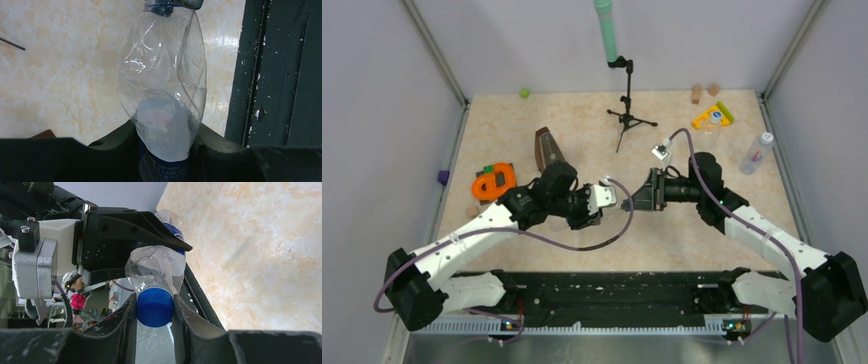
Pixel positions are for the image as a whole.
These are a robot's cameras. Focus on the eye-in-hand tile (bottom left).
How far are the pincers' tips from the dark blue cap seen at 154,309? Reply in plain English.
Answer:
Measured at the fingertips, my distance to the dark blue cap seen at 154,309 is 2.3 cm.
